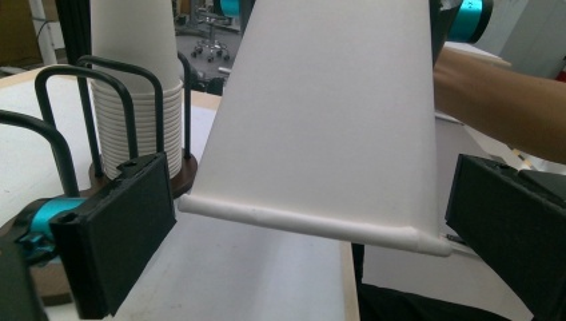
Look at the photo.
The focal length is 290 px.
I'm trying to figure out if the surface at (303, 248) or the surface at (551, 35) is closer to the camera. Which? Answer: the surface at (303, 248)
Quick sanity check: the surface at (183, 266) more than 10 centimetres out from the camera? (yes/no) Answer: yes
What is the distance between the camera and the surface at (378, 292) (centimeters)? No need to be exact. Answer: 35 centimetres
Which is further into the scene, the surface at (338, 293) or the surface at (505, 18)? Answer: the surface at (505, 18)
